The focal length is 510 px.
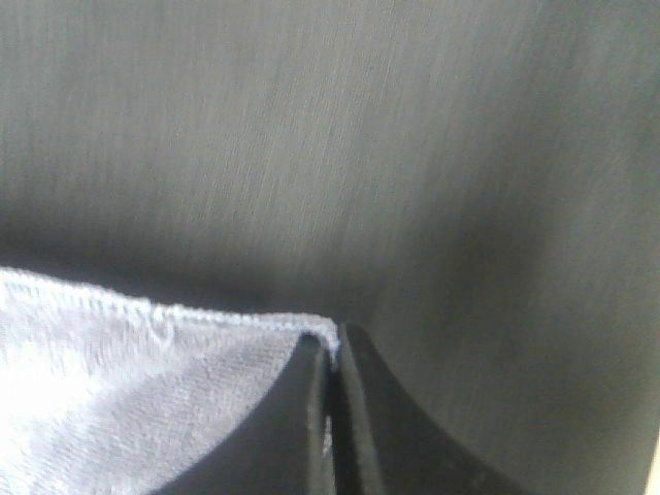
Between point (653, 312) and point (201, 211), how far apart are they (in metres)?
0.177

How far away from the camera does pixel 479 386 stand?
0.193 meters

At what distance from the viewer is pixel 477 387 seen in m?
0.193

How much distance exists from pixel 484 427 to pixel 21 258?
0.577 feet

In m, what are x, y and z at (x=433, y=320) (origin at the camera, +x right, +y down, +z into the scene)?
(0.039, 0.034, 0.194)

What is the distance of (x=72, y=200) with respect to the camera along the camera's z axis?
0.184 meters

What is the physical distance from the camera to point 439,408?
0.626 ft

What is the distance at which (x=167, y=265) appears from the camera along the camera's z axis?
0.185 metres

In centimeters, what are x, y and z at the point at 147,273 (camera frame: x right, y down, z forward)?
(-6.5, 1.6, 18.4)

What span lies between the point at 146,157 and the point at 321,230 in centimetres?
6.9

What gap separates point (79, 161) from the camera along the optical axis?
0.609 ft

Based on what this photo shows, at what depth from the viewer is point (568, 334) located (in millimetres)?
199

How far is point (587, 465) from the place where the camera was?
0.635 feet

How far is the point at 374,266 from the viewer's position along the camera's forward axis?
0.636 ft

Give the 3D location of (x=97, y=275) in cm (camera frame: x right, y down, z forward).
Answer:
(-8.2, 1.6, 18.3)

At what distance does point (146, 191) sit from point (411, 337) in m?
0.111

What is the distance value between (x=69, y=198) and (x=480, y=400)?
0.166 meters

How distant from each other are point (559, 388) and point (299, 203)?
0.120 meters
